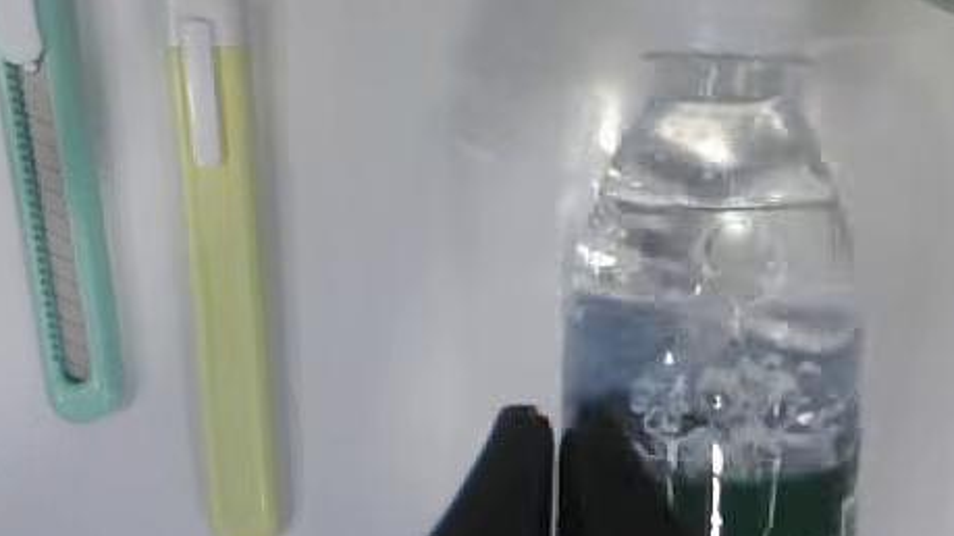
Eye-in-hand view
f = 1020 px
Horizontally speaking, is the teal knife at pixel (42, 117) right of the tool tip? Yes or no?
No
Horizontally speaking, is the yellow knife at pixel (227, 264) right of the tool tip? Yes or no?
No
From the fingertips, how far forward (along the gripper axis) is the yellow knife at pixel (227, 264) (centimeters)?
Approx. 10.1 cm.
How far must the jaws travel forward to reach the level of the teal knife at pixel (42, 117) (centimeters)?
10.8 cm along the approach axis.
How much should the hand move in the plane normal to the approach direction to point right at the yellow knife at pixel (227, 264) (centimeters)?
Move the gripper 6.8 cm to the left and 2.7 cm down.
